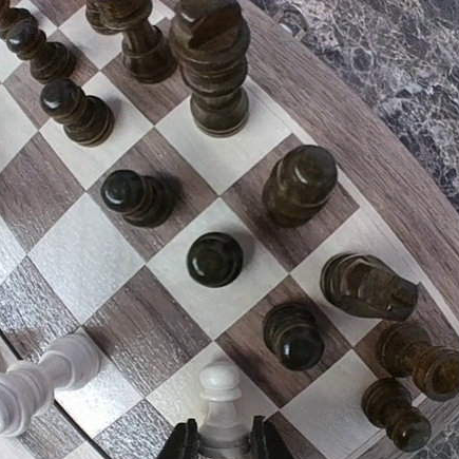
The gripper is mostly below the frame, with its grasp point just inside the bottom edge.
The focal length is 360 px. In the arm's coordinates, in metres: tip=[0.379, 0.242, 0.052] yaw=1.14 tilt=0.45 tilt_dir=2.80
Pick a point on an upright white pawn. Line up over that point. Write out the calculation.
Upright white pawn: pixel (221, 406)
Spot straight below the gripper: (224, 437)
Offset right in the image: about -0.001 m
Offset up in the image: about 0.009 m
Image right, in the arm's axes = (cos(yaw), sin(yaw)) = (cos(1.14), sin(1.14)) = (0.418, 0.909)
Image up, in the arm's axes = (-sin(yaw), cos(yaw)) = (-0.909, 0.418)
Move = offset right * image right + offset up * image up = -0.001 * (0.418, 0.909) + 0.009 * (-0.909, 0.418) = (-0.009, 0.003) m
Target = tip + move = (0.379, 0.242) + (-0.009, 0.003) = (0.370, 0.245) m
Distance to move = sqrt((-0.009)^2 + 0.003^2) = 0.009 m
Lined up already (within 0.02 m)? 0.009 < 0.02, so yes
